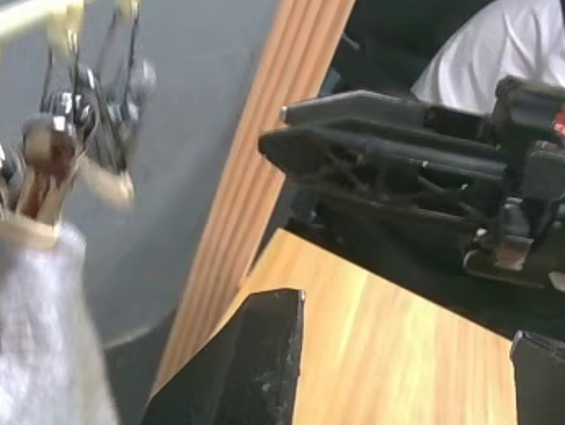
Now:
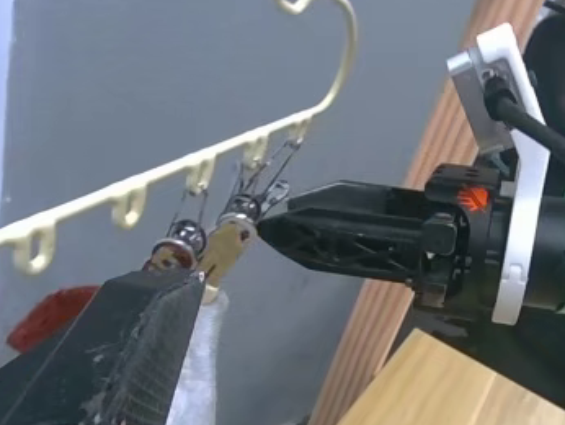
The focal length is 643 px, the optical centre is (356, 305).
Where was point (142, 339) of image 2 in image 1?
on the gripper
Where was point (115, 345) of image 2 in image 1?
on the gripper
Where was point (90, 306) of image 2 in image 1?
on the gripper
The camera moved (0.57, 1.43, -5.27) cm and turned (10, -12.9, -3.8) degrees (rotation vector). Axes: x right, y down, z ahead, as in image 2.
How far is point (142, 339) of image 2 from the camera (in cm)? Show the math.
In image 1: it moves with the camera, so can't triangulate
Depth: about 7.4 cm
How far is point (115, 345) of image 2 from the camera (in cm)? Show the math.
In image 1: it moves with the camera, so can't triangulate
Depth: about 7.1 cm
